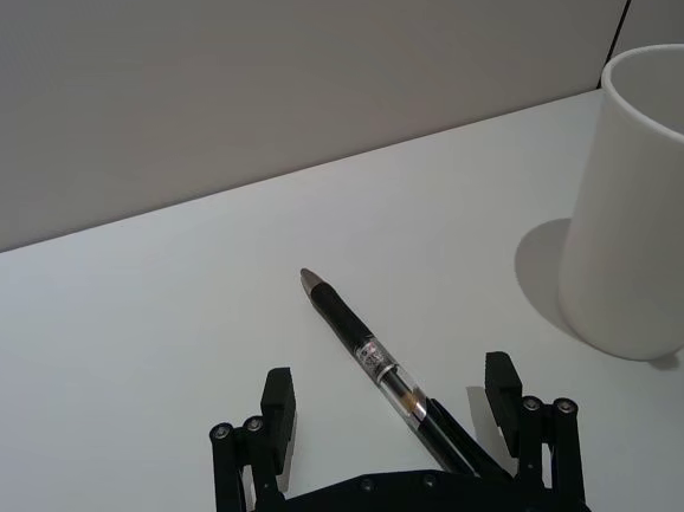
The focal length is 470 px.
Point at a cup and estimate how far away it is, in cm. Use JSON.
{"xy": [659, 206], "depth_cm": 14.8}
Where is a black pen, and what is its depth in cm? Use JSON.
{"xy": [367, 354], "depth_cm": 19.4}
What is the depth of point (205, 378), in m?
0.19
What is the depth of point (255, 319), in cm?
21.5
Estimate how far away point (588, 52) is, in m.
0.37
